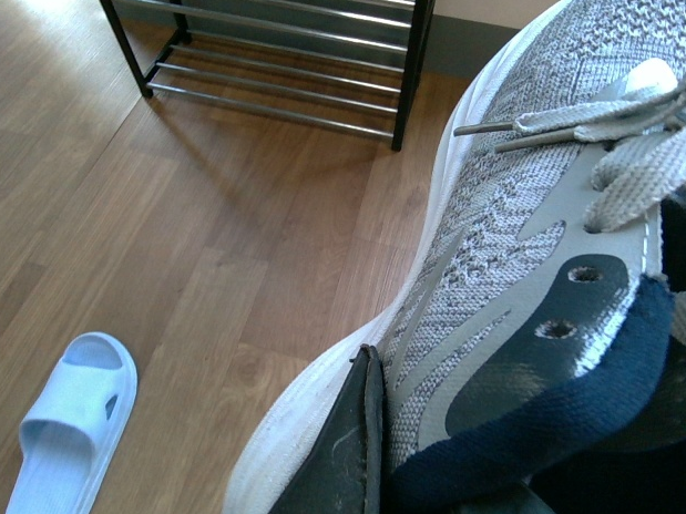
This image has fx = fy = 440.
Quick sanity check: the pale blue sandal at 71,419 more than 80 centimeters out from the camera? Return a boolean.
false

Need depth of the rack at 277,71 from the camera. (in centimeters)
94.2 centimeters

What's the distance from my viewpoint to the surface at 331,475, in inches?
2.4 inches

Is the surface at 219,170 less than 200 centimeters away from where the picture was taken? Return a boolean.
true

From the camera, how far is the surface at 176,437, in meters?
0.595 meters

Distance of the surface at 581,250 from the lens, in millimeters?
72 millimeters

